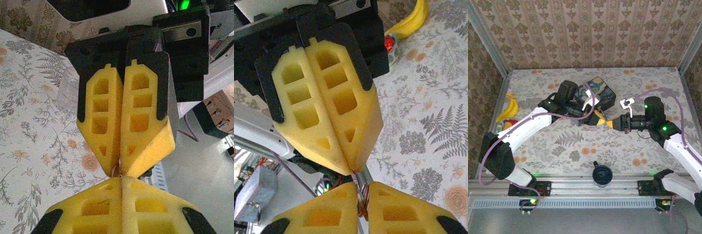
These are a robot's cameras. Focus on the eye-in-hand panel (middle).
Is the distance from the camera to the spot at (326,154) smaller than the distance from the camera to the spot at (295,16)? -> yes
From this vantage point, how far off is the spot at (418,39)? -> about 0.573 m
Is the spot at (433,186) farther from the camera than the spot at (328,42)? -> yes
